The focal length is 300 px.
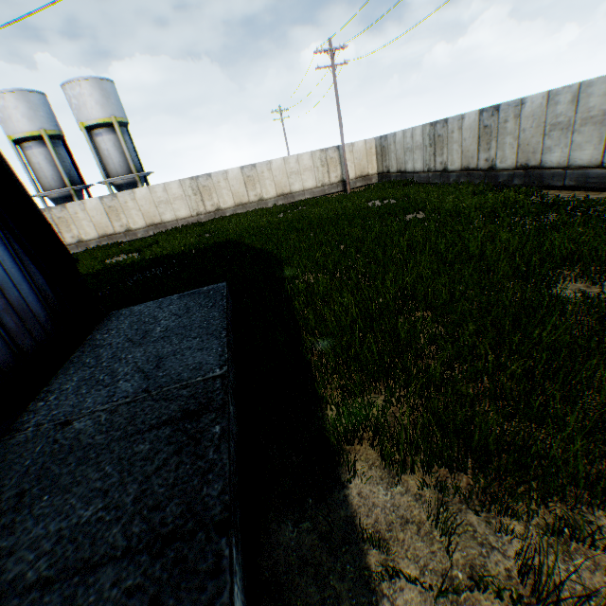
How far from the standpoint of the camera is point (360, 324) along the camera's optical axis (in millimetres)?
5473

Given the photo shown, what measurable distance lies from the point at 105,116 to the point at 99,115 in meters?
0.41

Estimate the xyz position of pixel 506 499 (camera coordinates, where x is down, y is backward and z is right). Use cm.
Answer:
(177, -273, 183)

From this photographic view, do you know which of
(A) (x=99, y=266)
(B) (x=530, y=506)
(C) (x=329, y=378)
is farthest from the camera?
(A) (x=99, y=266)

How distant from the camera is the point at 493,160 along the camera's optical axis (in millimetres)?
15438

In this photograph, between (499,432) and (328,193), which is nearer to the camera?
(499,432)

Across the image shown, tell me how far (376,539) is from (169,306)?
643 centimetres

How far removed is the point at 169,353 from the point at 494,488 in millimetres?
4879

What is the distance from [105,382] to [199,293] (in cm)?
341

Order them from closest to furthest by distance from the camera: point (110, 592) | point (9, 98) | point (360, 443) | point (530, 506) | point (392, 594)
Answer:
point (110, 592) → point (392, 594) → point (530, 506) → point (360, 443) → point (9, 98)

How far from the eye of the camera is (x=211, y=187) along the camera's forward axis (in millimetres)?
24797

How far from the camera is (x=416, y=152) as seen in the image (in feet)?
69.9

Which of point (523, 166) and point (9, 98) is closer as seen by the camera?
point (523, 166)

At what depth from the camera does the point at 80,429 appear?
3914 mm

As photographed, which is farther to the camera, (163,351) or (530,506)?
(163,351)

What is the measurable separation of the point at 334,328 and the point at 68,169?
33895mm

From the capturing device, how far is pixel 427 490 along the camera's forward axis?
3066mm

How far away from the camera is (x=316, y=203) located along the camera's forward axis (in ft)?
72.1

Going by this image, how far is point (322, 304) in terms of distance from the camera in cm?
718

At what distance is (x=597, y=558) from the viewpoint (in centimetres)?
237

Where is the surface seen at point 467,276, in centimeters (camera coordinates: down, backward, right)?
(-59, -667, 362)

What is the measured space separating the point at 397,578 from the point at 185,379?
3.39m

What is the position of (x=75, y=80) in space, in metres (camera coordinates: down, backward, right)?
(-18.09, -24.69, -18.55)
